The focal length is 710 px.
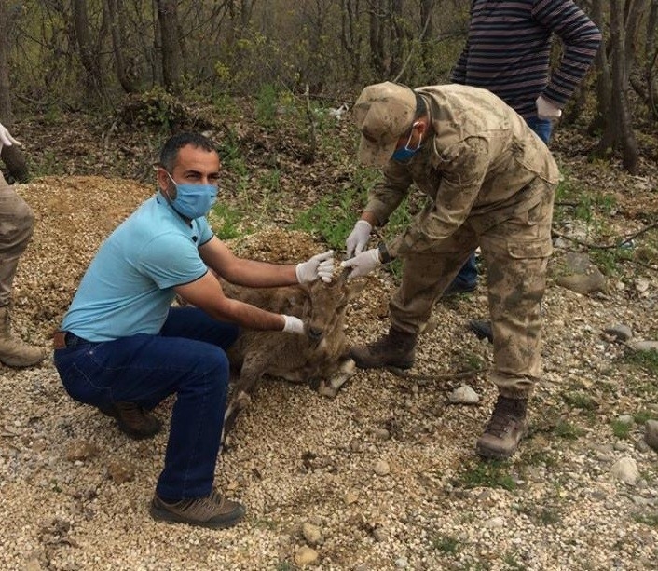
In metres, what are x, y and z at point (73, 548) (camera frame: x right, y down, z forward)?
(-1.15, 1.18, 3.17)

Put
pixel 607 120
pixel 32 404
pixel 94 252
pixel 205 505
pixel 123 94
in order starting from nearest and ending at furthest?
pixel 205 505
pixel 32 404
pixel 94 252
pixel 607 120
pixel 123 94

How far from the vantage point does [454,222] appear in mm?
3523

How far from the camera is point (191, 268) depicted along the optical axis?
3178 mm

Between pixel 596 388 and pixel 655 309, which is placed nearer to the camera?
pixel 596 388

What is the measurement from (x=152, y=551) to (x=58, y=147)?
20.6 ft

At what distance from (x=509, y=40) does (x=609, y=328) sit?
2245mm

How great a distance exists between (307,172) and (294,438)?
4250 millimetres

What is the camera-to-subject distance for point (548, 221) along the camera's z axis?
12.4 feet

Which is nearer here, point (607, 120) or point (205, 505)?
point (205, 505)

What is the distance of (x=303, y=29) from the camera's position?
13070 mm

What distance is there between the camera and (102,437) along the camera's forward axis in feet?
12.6

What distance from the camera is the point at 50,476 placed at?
3607 mm

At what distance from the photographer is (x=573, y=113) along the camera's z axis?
32.2 ft

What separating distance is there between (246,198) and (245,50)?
564 centimetres

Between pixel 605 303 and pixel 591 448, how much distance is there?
2.02m

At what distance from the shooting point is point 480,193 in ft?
12.1

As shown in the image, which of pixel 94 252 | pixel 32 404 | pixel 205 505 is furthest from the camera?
pixel 94 252

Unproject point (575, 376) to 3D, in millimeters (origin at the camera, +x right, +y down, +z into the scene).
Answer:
(1654, 613, 4734)

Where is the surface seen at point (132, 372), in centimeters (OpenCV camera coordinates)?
(-90, 40, 325)

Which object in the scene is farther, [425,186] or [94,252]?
[94,252]

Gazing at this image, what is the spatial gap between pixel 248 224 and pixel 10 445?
305cm

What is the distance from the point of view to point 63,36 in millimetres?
11133
